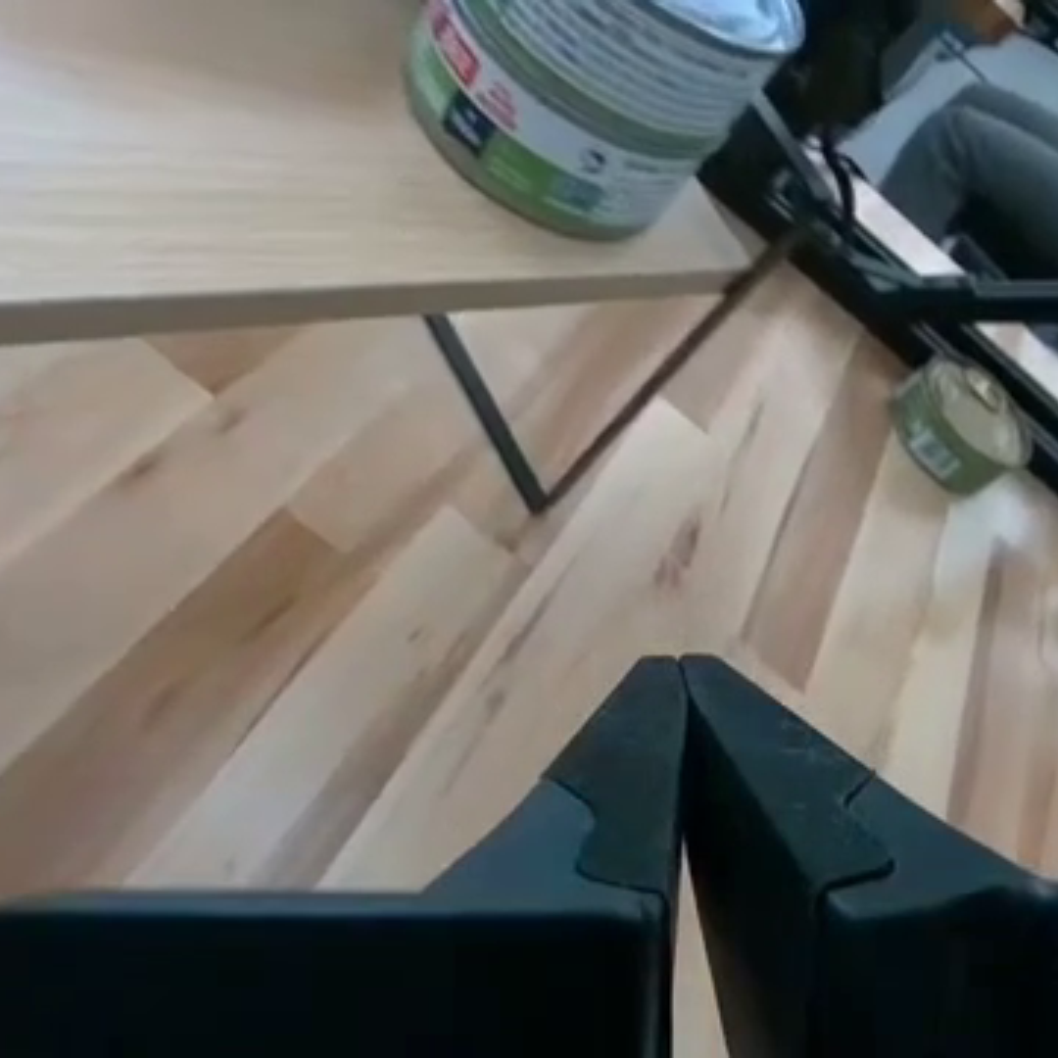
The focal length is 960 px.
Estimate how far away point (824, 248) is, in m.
0.625
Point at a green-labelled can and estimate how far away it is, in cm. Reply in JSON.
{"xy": [962, 436], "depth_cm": 56.9}
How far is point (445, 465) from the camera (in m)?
0.388
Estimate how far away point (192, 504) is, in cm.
32.2
